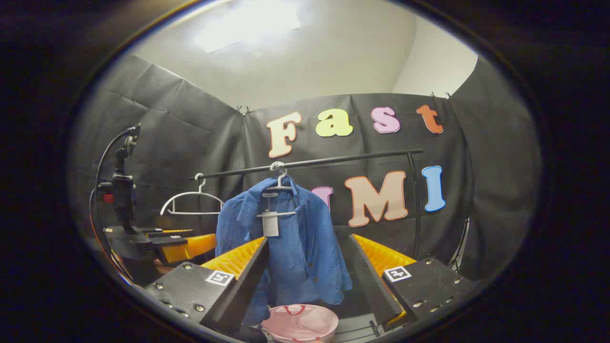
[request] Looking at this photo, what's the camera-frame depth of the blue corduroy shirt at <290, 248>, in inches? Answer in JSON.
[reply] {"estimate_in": 17.7}
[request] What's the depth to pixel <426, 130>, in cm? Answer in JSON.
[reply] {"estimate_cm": 77.5}
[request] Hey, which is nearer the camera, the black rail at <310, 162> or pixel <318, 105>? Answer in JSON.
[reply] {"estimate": "black rail at <310, 162>"}
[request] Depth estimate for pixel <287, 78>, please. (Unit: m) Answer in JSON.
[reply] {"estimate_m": 1.717}
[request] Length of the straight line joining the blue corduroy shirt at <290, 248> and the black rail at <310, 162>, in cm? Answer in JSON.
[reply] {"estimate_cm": 32.9}
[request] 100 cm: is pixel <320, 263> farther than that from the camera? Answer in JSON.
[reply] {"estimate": false}
